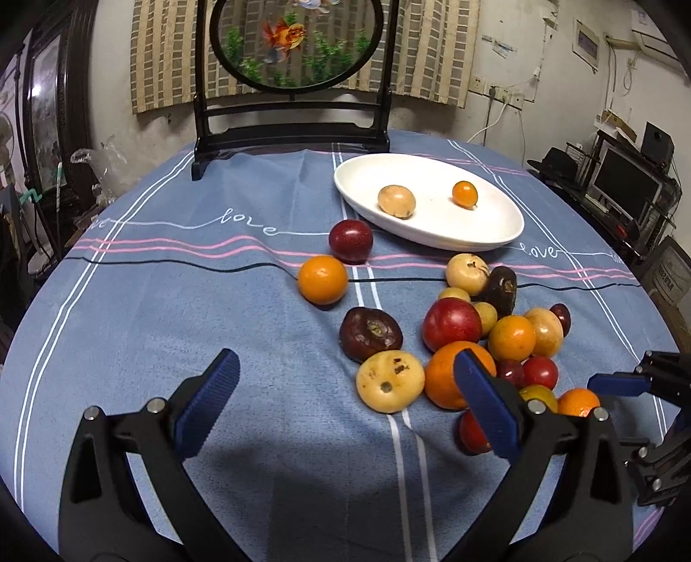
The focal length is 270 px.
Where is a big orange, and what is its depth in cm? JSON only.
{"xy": [442, 391], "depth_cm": 13.2}
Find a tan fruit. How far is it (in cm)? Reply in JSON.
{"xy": [389, 381], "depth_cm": 13.1}
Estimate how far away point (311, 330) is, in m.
0.18
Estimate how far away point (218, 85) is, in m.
0.73
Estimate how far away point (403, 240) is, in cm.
27.5
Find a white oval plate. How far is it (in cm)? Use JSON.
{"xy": [461, 227], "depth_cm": 30.2}
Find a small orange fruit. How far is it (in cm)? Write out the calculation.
Pixel: (322, 276)
Endpoints: (297, 280), (348, 280)
Size in the image = 348 - 297 = 51 px
Actual size ≈ 3.7 cm
Distance from the camera = focal length × actual size / size in the image = 270 × 3.7 / 51 = 19.6 cm
